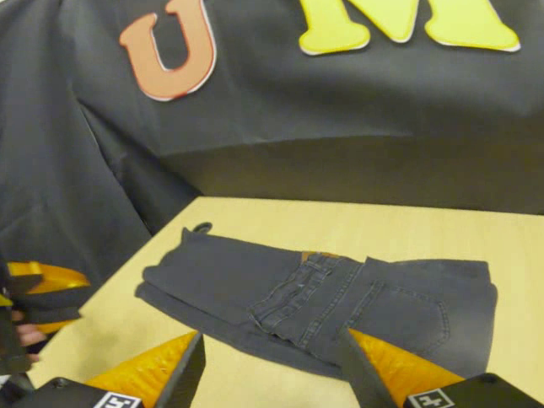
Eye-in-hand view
Tell me how far it is between the jeans near (318, 303) and point (450, 108). (Unit: millimetres) Digits only.

410

the depth at the jeans near (318, 303) in millimetres? Digits only.

321

Of point (207, 130) and point (132, 142), which has the smaller depth?

point (207, 130)

